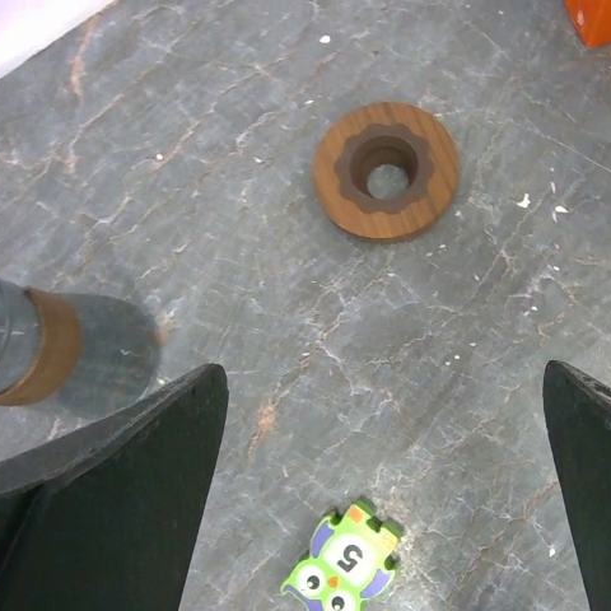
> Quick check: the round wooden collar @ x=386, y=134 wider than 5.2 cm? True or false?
true
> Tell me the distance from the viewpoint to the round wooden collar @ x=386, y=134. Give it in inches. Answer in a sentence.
Measured from the camera, the round wooden collar @ x=386, y=134 is 14.8 in away.
